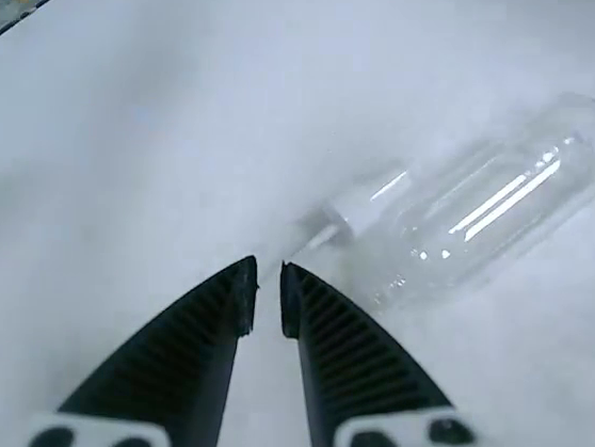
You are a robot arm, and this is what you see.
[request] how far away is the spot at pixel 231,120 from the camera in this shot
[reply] About 31.9 centimeters.
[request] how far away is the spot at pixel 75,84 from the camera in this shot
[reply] About 40.4 centimeters.
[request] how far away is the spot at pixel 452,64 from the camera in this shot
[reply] About 28.3 centimeters.
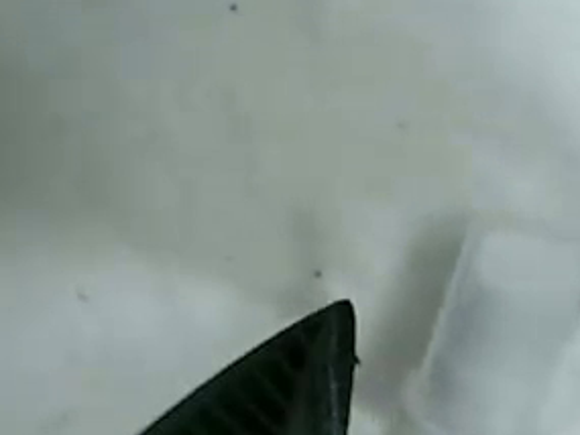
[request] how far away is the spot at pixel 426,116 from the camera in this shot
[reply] About 11.3 centimeters.
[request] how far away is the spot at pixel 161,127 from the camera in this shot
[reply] About 12.0 centimeters.
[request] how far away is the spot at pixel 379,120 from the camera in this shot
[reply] About 11.4 centimeters.
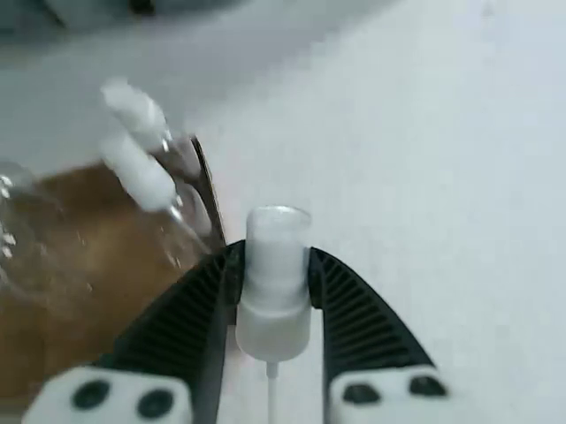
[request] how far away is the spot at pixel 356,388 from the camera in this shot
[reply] About 7.7 centimeters.
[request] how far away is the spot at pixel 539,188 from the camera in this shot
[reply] About 32.2 centimeters.
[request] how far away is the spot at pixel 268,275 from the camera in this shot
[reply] About 12.9 centimeters.
